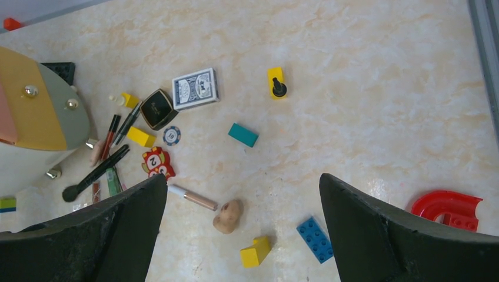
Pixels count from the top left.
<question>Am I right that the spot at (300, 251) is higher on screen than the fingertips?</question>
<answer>no</answer>
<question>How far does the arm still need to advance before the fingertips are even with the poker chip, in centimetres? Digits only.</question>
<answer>26.7</answer>
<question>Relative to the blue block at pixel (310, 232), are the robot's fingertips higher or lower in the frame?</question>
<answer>higher</answer>
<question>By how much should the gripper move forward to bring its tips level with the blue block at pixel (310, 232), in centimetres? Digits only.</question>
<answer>7.0</answer>
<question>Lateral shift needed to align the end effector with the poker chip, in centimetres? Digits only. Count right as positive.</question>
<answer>-15.1</answer>
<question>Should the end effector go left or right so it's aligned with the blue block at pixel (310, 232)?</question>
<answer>right</answer>
